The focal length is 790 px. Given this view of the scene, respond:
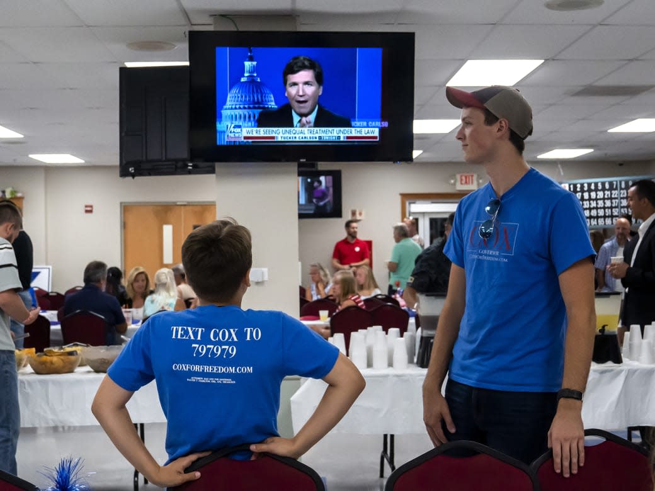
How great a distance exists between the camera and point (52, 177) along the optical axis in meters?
13.4

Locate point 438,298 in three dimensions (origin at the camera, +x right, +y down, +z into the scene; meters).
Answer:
(0.54, 0.26, 3.84)

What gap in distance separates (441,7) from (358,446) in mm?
2955

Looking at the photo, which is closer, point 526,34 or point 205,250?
point 205,250

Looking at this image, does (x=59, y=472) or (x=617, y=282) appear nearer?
(x=59, y=472)

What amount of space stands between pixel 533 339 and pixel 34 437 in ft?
15.7

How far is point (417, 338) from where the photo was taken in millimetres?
4257

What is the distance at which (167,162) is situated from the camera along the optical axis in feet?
18.2

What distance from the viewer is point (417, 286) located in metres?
4.57

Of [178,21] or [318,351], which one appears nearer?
[318,351]

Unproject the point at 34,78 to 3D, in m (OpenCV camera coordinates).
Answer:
(-2.51, -1.43, 6.76)

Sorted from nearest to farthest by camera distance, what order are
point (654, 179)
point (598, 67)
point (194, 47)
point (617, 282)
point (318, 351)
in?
point (318, 351) → point (194, 47) → point (598, 67) → point (617, 282) → point (654, 179)

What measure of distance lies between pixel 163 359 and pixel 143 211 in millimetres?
12141

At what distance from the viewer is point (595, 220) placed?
1211 centimetres

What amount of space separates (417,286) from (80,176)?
33.4ft

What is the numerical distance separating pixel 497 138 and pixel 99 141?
9015mm

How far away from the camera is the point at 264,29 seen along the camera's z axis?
531cm

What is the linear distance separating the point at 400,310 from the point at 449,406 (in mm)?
4103

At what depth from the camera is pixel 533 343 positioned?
2.03 metres

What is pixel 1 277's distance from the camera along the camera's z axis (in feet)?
12.5

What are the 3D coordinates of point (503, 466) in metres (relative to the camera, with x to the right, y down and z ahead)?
(0.40, 0.51, 1.81)

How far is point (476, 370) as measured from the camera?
2095mm

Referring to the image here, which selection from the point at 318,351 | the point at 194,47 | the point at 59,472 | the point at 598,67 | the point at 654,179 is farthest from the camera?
the point at 654,179
